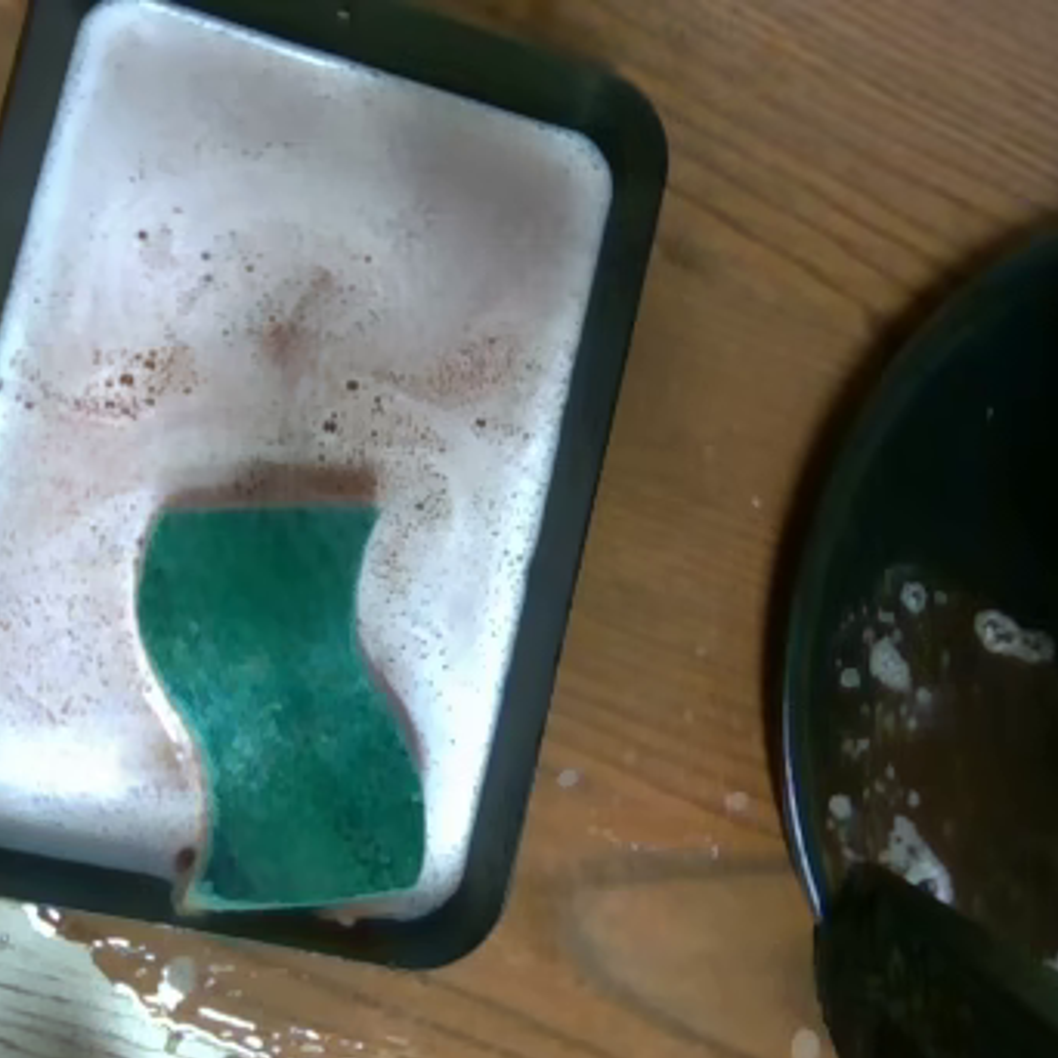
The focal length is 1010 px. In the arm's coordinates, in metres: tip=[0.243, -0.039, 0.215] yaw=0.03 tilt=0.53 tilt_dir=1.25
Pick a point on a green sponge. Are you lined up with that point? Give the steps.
Green sponge: pixel (252, 567)
Spot straight below the gripper: (254, 705)
Error right in the picture ≈ -0.001 m
Error up in the picture ≈ 0.039 m
Picture right, in the arm's axes = (cos(yaw), sin(yaw)) = (cos(0.03), sin(0.03)) = (1.000, 0.030)
Picture up, in the arm's axes = (-sin(yaw), cos(yaw)) = (-0.030, 1.000)
Move = error right · picture right + error up · picture up = -0.001 · (1.000, 0.030) + 0.039 · (-0.030, 1.000) = (-0.002, 0.039) m
Target = tip + move = (0.243, -0.039) + (-0.002, 0.039) = (0.241, 0.000) m
Distance to move = √((-0.002)² + 0.039²) = 0.039 m
Lined up (within 0.02 m)? 0.039 ≥ 0.02, so no
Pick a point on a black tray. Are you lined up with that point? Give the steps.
Black tray: pixel (960, 511)
Spot straight below the gripper: (254, 705)
Error right in the picture ≈ 0.247 m
Error up in the picture ≈ 0.063 m
Picture right, in the arm's axes = (cos(yaw), sin(yaw)) = (cos(0.03), sin(0.03)) = (1.000, 0.030)
Picture up, in the arm's axes = (-sin(yaw), cos(yaw)) = (-0.030, 1.000)
Move = error right · picture right + error up · picture up = 0.247 · (1.000, 0.030) + 0.063 · (-0.030, 1.000) = (0.245, 0.070) m
Target = tip + move = (0.243, -0.039) + (0.245, 0.070) = (0.488, 0.031) m
Distance to move = √(0.245² + 0.070²) = 0.255 m
Lined up (within 0.02 m)? 0.255 ≥ 0.02, so no
